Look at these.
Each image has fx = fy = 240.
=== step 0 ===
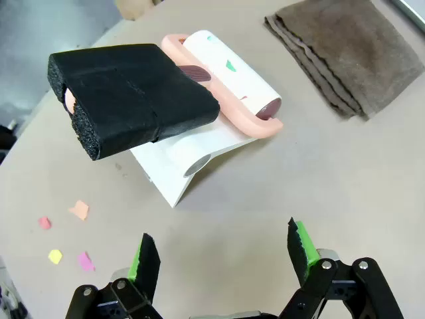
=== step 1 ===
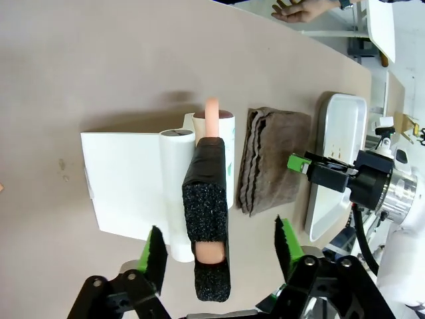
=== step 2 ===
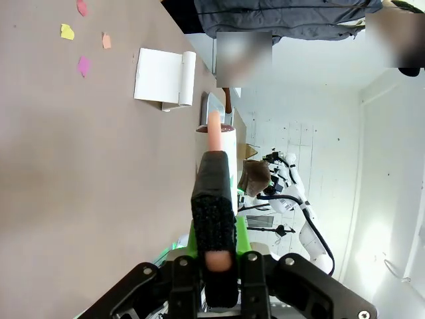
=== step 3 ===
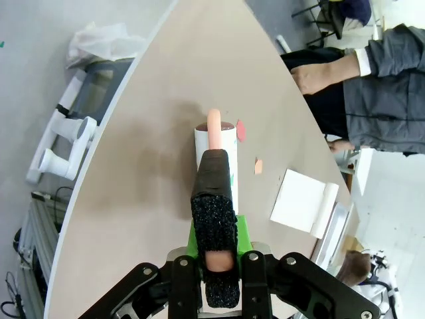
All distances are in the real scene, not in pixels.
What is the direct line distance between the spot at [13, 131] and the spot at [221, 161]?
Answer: 874 millimeters
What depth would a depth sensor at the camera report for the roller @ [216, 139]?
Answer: 191 millimeters
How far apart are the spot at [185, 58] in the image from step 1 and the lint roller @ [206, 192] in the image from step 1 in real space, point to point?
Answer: 191 millimeters
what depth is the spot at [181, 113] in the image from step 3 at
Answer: 239 millimeters
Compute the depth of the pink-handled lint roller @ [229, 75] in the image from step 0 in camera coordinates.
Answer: 187 millimeters
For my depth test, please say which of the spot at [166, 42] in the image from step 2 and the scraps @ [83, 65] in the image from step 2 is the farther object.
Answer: The spot at [166, 42] in the image from step 2
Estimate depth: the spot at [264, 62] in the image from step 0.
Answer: 250 millimeters
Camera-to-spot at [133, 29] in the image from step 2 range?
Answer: 366 millimeters
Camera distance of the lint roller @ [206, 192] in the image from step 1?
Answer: 105 millimeters
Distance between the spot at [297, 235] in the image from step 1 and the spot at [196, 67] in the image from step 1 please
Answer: 462 millimeters
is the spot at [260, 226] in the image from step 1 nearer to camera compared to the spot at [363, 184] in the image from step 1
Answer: No
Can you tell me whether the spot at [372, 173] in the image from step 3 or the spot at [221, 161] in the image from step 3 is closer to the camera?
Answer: The spot at [221, 161] in the image from step 3
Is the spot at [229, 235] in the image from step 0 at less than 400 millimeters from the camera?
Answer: Yes
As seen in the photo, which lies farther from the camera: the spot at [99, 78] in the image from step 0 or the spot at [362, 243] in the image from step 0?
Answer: The spot at [362, 243] in the image from step 0
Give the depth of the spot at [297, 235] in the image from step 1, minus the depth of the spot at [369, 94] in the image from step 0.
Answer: 330 millimeters
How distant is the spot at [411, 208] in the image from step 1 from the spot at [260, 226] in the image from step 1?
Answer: 259 millimeters
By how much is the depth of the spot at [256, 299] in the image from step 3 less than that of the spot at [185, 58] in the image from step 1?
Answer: 155 millimeters
